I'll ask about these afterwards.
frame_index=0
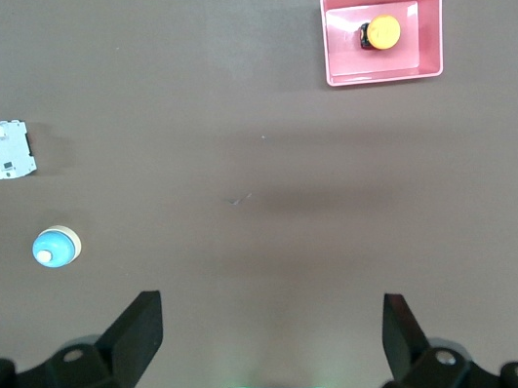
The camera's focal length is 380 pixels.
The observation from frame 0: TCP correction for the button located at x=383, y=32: Right: 11.0 cm, up: 18.4 cm
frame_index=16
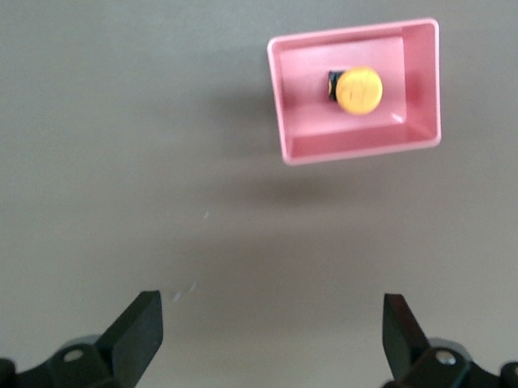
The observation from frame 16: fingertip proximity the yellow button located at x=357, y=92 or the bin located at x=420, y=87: The yellow button
